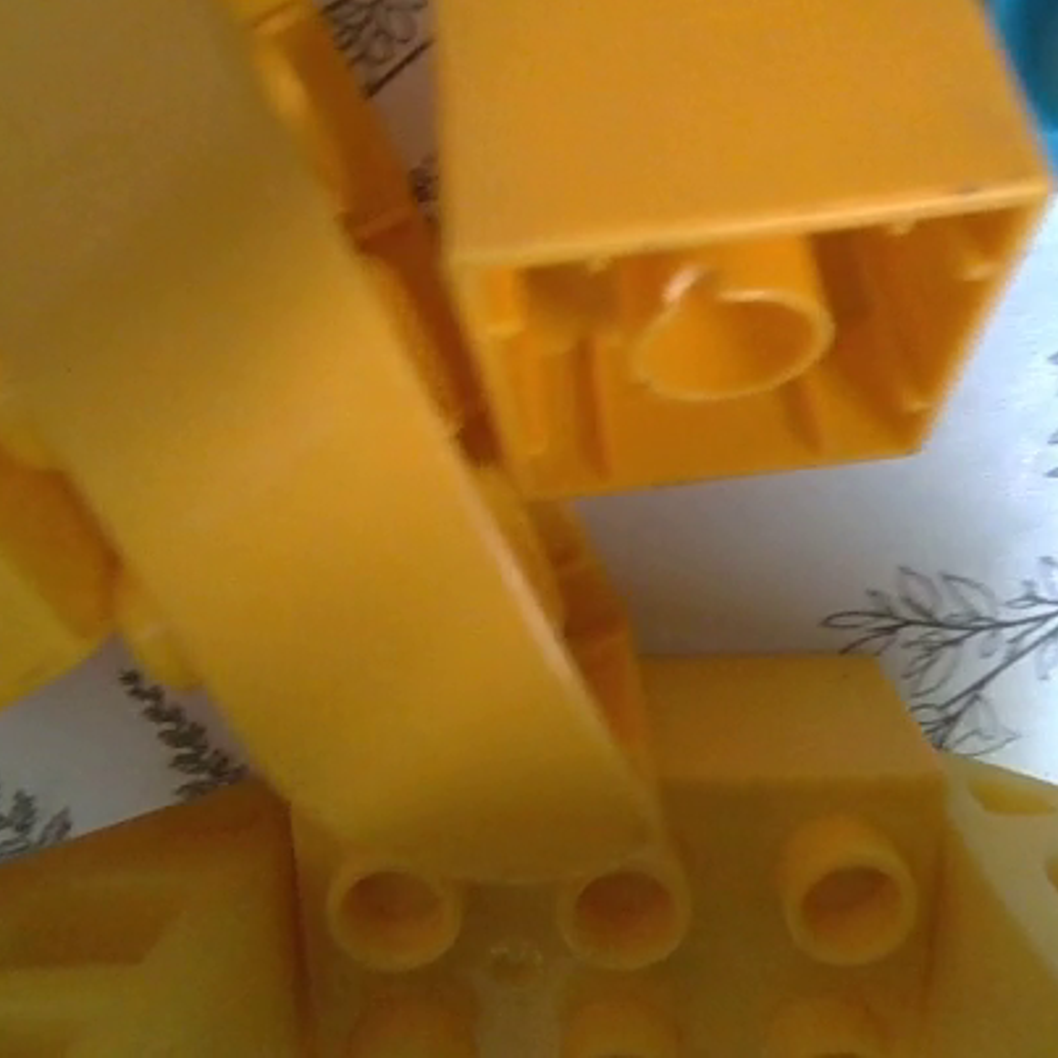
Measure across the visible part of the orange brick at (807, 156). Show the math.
Real size ≈ 3.1 cm
Edges: (440, 203), (1034, 128)
Apparent size = √((1034 − 440)² + (203 − 128)²) = 599 px
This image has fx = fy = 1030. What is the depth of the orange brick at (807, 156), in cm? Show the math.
Depth = focal length × real size ÷ apparent size = 1030 × 3.1 ÷ 599 = 5.3 cm
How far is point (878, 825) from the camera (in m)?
0.074
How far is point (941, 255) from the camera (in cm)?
6.1
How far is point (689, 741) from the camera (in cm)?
7.8
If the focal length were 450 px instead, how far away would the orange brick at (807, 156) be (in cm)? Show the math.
Depth = focal length × real size ÷ apparent size = 450 × 3.1 ÷ 599 = 2.3 cm
